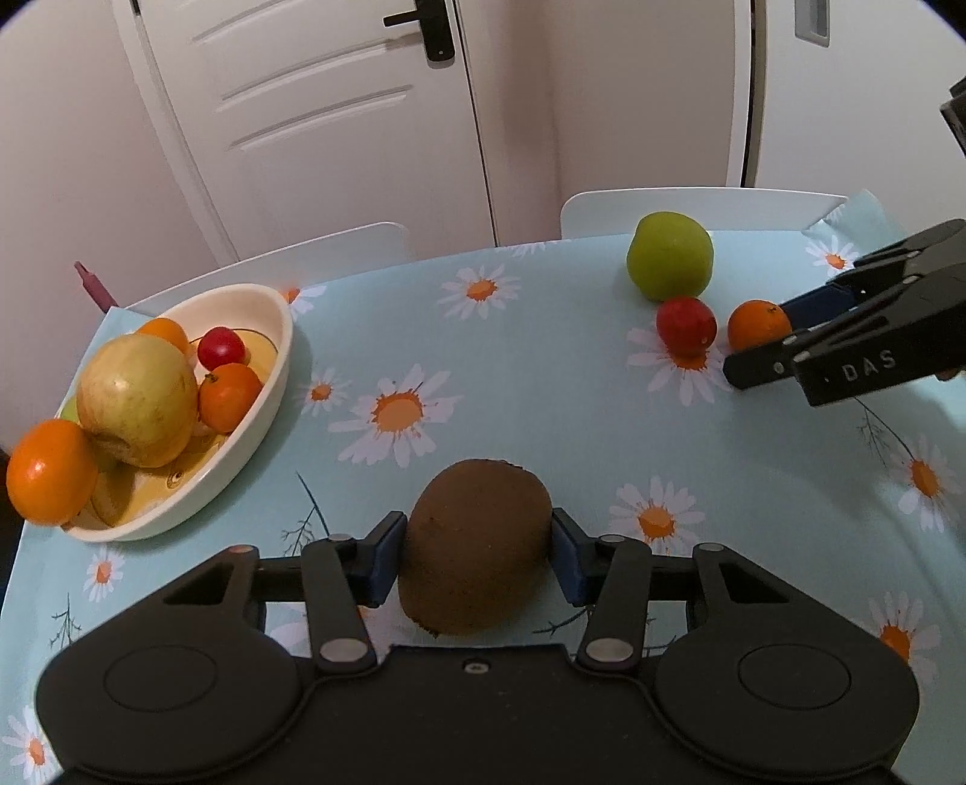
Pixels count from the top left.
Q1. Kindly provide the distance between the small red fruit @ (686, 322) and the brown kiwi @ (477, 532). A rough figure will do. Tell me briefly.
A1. Straight line: 6 in.

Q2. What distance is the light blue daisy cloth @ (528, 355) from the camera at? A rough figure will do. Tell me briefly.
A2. About 9 in from the camera.

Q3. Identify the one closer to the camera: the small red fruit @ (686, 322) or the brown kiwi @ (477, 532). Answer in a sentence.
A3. The brown kiwi is closest.

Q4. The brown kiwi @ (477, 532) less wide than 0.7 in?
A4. no

